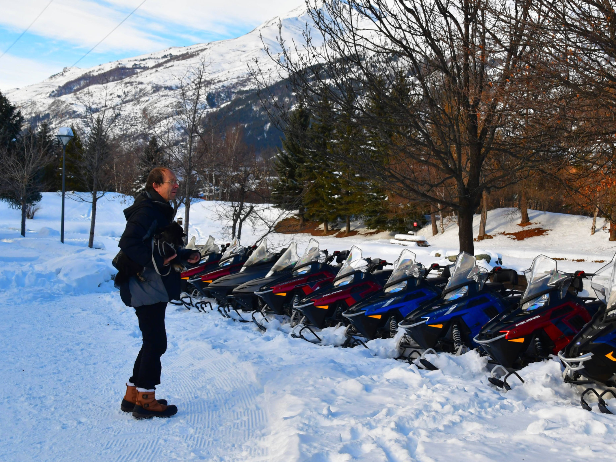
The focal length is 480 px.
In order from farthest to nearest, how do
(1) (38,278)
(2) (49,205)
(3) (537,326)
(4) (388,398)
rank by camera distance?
(2) (49,205)
(1) (38,278)
(3) (537,326)
(4) (388,398)

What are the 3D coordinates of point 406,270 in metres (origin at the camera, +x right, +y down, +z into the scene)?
(1.30, 0.52, 6.27)

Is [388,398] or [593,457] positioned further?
[388,398]

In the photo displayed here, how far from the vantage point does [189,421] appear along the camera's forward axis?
3.58 metres

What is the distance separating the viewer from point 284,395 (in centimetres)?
390

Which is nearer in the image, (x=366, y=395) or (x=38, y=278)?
(x=366, y=395)

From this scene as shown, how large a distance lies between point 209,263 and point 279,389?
6.33 m

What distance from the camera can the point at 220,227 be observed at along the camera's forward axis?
34.1 meters

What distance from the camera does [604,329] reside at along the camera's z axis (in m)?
3.88

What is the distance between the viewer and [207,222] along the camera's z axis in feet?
127

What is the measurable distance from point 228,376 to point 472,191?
562 centimetres

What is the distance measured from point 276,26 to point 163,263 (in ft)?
20.0

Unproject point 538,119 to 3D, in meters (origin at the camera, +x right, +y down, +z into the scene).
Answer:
(3.74, -1.80, 7.63)

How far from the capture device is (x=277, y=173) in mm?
35951

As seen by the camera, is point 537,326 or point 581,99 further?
point 581,99

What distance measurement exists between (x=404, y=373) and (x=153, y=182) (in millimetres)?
2786

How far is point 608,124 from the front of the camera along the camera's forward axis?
7.85m

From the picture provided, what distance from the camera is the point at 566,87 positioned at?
7.25 meters

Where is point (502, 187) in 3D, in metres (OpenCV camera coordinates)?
(3.38, -0.76, 8.20)

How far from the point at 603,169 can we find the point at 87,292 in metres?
11.3

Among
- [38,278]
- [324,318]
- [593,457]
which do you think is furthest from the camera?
[38,278]

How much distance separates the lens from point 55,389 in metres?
4.20

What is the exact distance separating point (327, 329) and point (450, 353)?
5.94 ft
